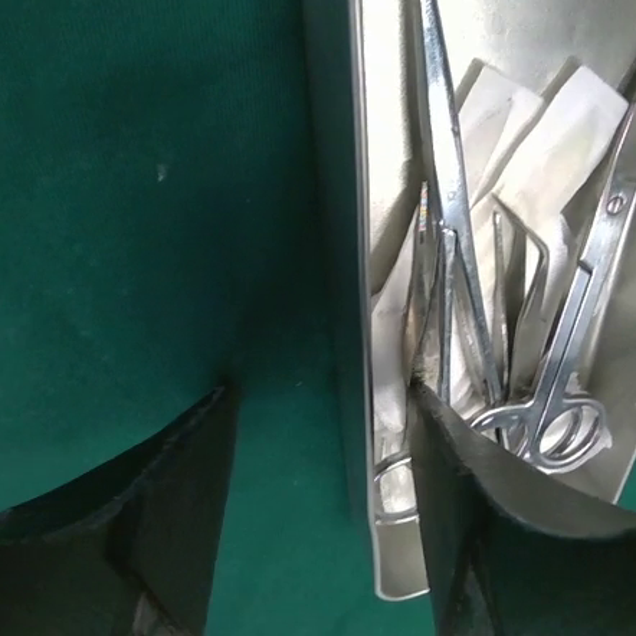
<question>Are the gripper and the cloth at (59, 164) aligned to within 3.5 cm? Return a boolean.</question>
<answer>False</answer>
